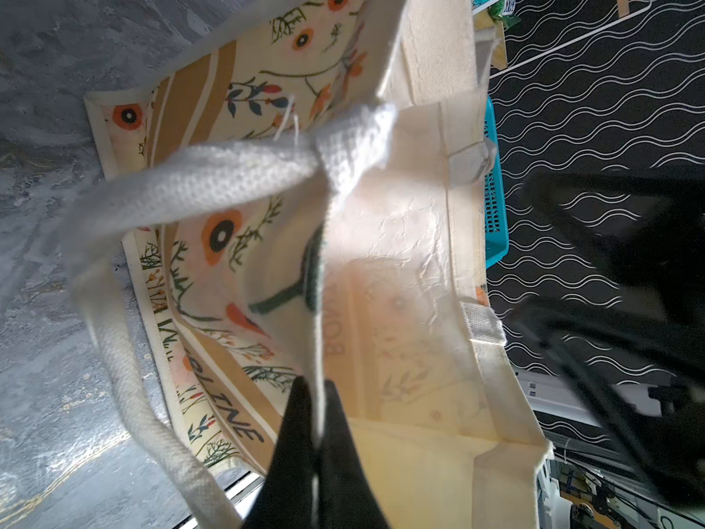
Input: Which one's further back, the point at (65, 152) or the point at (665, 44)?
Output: the point at (665, 44)
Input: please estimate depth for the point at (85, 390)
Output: approx. 232 millimeters
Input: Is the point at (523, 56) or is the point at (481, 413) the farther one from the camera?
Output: the point at (523, 56)
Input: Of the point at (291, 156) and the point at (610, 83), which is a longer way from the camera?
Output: the point at (610, 83)
